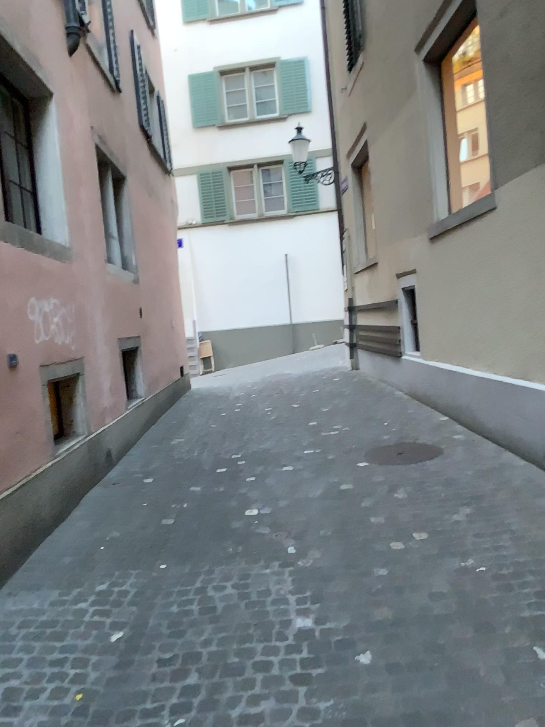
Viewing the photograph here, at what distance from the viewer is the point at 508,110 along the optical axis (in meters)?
4.52

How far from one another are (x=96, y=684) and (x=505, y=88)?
14.9ft

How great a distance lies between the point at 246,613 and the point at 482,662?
108 cm

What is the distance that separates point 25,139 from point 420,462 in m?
3.85

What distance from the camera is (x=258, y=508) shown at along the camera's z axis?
4.30 m

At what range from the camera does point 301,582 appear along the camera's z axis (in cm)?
312

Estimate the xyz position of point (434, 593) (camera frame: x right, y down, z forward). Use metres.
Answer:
(0.77, 1.12, 2.84)

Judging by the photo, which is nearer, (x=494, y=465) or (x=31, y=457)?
(x=31, y=457)

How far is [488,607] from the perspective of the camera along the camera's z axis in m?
2.66

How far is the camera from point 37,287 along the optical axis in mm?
4160

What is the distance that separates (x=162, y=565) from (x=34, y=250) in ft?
7.53

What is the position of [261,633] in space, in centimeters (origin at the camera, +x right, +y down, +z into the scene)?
(-4, 123, 267)

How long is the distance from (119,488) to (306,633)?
8.78ft

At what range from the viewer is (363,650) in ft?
8.07

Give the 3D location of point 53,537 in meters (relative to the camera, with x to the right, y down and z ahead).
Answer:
(-1.41, 1.18, 3.92)

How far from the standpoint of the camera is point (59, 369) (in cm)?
454

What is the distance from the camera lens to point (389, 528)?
12.0 feet

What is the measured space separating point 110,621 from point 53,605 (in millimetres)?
364

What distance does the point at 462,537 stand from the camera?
11.2 feet
